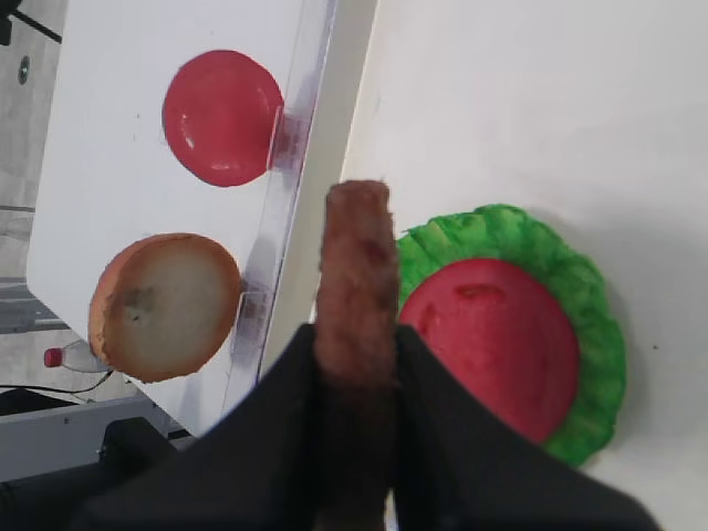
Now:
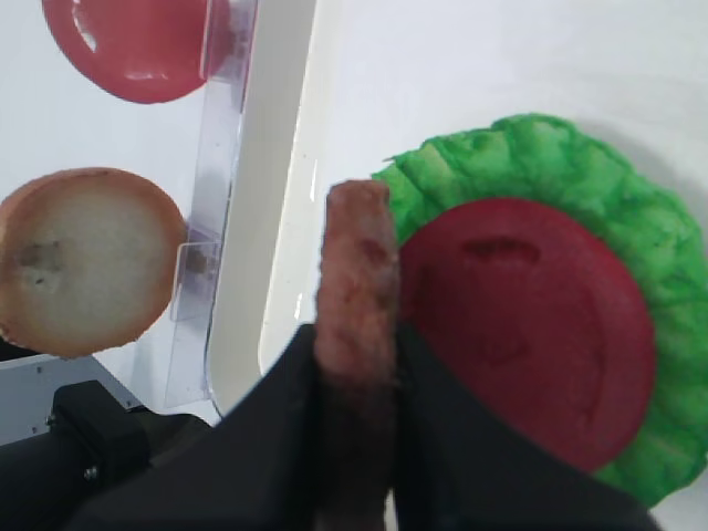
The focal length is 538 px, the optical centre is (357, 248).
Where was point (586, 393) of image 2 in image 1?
[536, 387]
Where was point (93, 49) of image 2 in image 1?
[192, 147]
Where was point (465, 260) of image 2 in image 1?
[456, 300]
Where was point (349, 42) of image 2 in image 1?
[375, 147]
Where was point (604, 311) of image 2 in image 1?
[545, 332]
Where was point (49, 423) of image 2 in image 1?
[100, 453]
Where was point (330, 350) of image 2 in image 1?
moved
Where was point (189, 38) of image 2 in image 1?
[258, 141]
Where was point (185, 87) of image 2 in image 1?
[250, 175]
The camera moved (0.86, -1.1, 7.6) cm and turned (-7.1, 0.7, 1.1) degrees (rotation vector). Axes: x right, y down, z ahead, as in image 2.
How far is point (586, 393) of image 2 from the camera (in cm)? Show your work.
In image 1: (536, 387)
Lens distortion: small
Without the rotation = (536, 387) rotated by (7.1, -0.7, -1.1) degrees = (527, 314)
Parallax in y = 314 − 393 = -79 px
Pixels from centre = 314 − 248 = 66 px
Depth = (focal length × move down − pixels from centre × move ahead) ÷ parallax = (538 × (-1.1) − 66 × 7.6) ÷ (-79) = (-591.8 − 501.6) ÷ (-79) = -1093.4 ÷ (-79) = 13.8 cm
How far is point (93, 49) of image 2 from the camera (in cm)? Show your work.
In image 1: (192, 147)
Lens distortion: small
Without the rotation = (192, 147) rotated by (7.1, -0.7, -1.1) degrees = (177, 79)
Parallax in x = 177 − 93 = 84 px
Pixels from centre = 177 − 357 = -180 px
Depth = (focal length × move right − pixels from centre × move ahead) ÷ parallax = (538 × 0.86 − (-180) × 7.6) ÷ 84 = (462.68 − (-1368)) ÷ 84 = 1830.68 ÷ 84 = 21.8 cm
